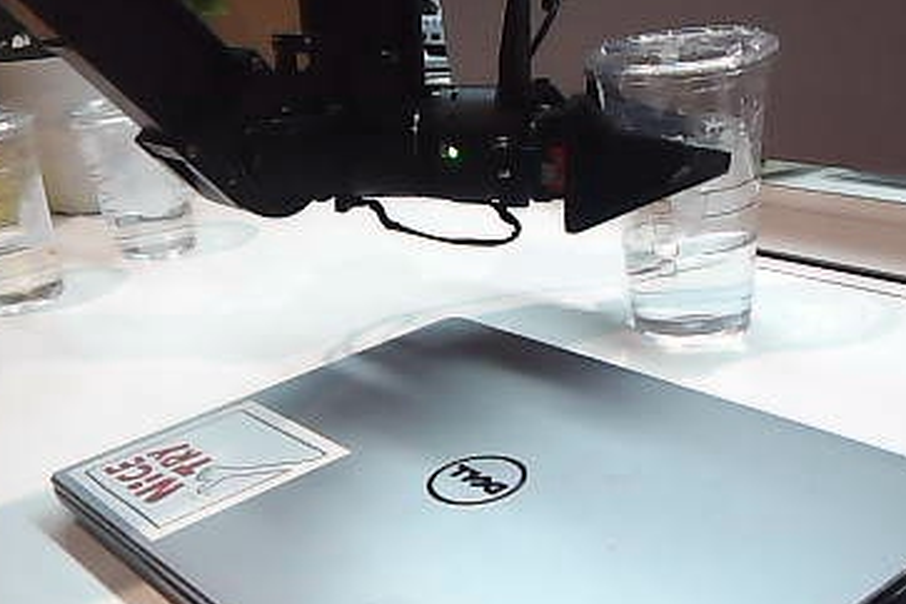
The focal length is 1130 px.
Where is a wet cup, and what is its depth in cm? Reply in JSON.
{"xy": [685, 86], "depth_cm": 52.5}
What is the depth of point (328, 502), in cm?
44.5
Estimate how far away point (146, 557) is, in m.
0.430
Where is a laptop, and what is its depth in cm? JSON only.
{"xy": [530, 567], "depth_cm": 38.9}
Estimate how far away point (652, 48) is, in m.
0.551
